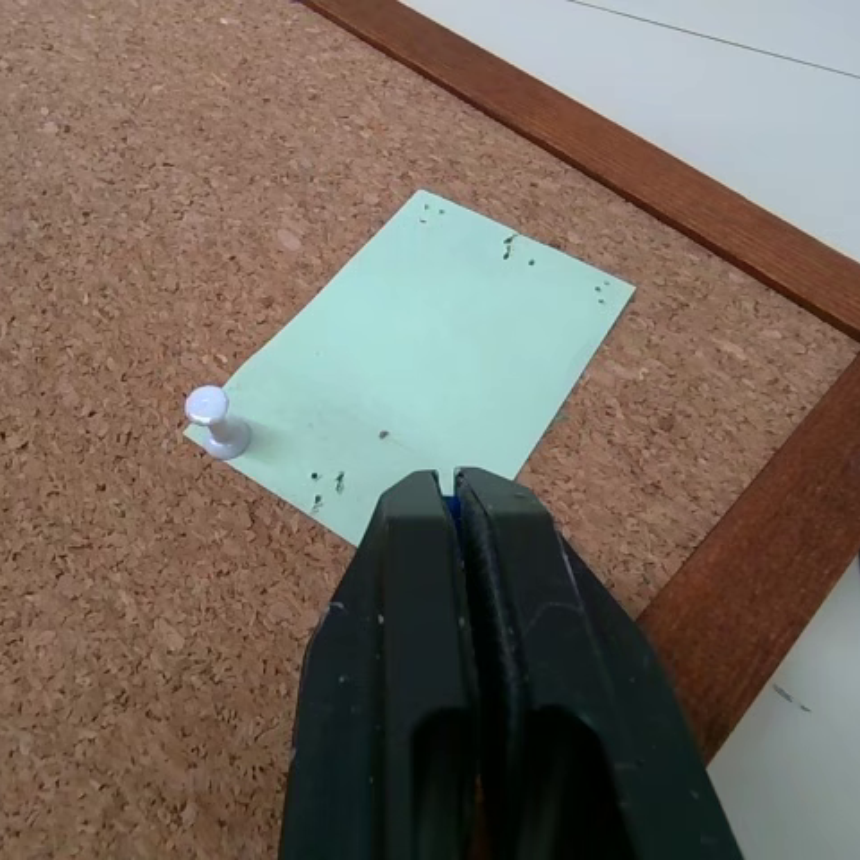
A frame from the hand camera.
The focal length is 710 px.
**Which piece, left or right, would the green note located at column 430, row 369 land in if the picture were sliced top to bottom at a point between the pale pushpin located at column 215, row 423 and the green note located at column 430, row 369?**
Right.

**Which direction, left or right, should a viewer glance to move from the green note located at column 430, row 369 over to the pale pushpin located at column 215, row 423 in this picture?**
Left.

